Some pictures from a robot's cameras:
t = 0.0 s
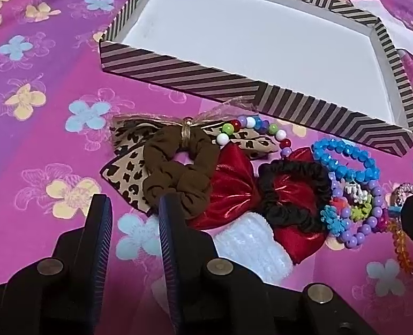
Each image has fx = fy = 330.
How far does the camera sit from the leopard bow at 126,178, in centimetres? About 23.4 cm
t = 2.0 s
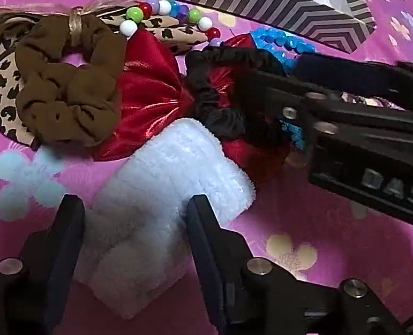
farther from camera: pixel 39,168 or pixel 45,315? Pixel 39,168
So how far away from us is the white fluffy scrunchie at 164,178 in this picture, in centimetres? About 12.4 cm
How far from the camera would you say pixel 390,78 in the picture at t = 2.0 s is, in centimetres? About 15.5 cm
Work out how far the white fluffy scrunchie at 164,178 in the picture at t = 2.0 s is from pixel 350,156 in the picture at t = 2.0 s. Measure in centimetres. About 6.7 cm
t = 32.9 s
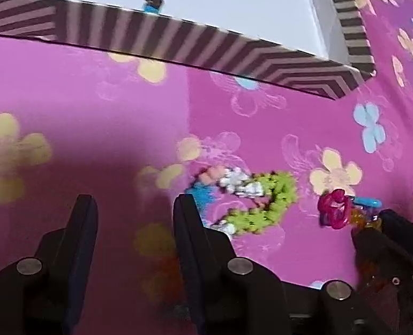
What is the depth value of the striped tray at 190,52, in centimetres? About 15.6 cm
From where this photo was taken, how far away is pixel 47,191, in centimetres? About 13.1 cm
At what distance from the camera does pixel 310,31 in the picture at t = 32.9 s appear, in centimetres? About 22.1 cm
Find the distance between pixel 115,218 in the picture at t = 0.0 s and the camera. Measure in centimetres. About 22.4 cm
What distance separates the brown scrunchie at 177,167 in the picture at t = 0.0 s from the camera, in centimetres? About 21.5 cm
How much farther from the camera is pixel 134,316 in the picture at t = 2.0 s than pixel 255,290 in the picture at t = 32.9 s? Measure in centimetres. 5.7 cm
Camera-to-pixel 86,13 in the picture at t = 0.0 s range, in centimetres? About 34.4 cm
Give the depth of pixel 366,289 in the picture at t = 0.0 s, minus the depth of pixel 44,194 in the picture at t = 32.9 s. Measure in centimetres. 10.0 cm
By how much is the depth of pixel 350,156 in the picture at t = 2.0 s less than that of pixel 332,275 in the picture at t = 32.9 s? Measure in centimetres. 8.4 cm
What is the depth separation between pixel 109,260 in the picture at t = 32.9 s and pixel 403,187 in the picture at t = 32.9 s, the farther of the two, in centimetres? About 8.8 cm
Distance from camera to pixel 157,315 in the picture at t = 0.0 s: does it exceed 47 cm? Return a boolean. False
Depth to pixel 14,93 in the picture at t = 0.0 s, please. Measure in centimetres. About 26.0 cm
